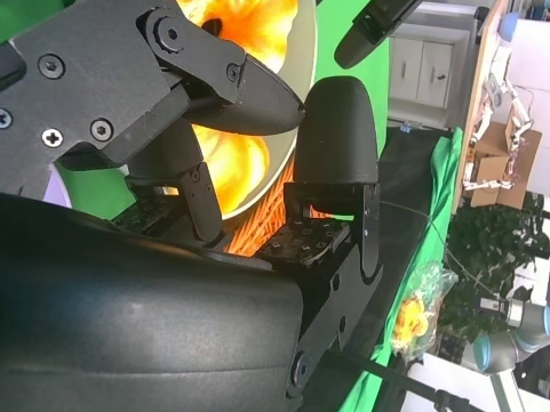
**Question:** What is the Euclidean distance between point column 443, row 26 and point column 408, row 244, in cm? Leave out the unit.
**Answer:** 131.3

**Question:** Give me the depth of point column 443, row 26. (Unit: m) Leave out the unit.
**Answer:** 1.939

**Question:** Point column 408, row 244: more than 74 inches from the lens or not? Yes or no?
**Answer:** no

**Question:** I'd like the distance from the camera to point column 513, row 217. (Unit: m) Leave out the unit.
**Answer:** 4.022

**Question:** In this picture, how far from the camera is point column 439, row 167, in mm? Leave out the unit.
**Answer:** 1230

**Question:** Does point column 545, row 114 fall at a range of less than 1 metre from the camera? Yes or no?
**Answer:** no

